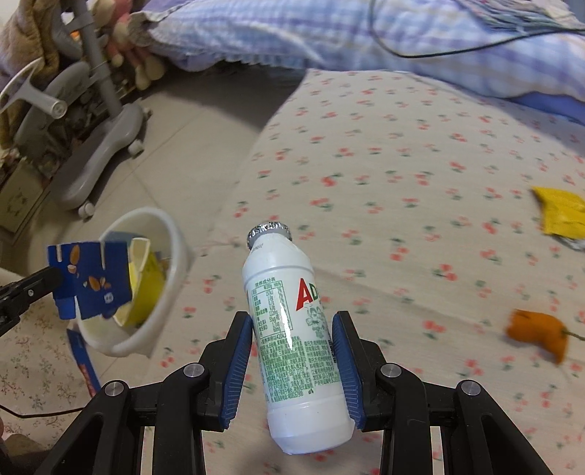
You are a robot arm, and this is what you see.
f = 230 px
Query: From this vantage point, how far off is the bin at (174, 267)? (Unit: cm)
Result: 23.2
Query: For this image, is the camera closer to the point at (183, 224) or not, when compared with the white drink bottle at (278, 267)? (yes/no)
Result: no
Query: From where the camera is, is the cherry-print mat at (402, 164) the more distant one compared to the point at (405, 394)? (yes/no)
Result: yes
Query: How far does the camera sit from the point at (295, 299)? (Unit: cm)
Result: 10.5
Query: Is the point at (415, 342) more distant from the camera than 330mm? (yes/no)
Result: no
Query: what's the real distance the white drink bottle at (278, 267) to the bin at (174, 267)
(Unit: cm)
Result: 16.3
